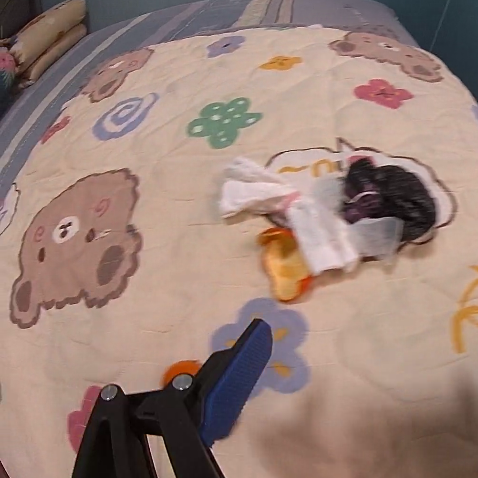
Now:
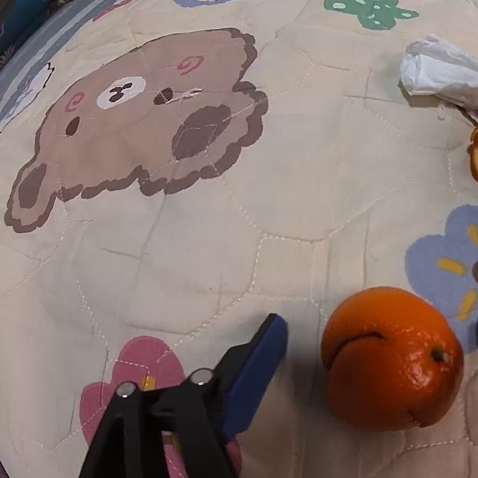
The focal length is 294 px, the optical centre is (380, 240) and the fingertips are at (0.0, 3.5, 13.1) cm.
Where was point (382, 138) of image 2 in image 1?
[203, 257]
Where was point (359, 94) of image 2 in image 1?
[195, 221]
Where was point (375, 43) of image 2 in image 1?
[214, 165]
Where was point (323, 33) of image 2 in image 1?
[180, 165]
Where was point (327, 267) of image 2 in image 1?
[171, 346]
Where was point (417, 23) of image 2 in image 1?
[258, 128]
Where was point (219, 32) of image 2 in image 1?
[118, 174]
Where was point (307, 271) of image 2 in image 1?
[161, 349]
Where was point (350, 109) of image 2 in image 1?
[188, 236]
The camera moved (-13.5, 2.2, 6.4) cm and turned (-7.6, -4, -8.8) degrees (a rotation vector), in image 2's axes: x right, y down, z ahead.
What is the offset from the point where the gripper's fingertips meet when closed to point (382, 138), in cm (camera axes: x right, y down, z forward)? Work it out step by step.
Same point in image 1: (203, 257)
Lens distortion: too large to triangulate
Depth by eye ≈ 16.2 cm
Right of the camera ≈ 0.1 cm
Down from the camera ≈ -5.9 cm
From the fingertips = (right, down, depth) − fingertips = (0.1, -5.9, 16.2) − (0.0, 3.5, 13.1) = (0.1, -9.4, 3.1) cm
If I closed now, would that point be between the fingertips? no
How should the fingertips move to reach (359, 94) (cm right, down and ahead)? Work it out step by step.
Same point in image 1: (195, 221)
Lens distortion: too large to triangulate
Depth by eye ≈ 17.3 cm
Right of the camera ≈ -1.4 cm
Down from the camera ≈ -9.5 cm
From the fingertips = (right, down, depth) − fingertips = (-1.4, -9.5, 17.3) − (0.0, 3.5, 13.1) = (-1.4, -13.0, 4.2) cm
If I closed now, would that point be between the fingertips? no
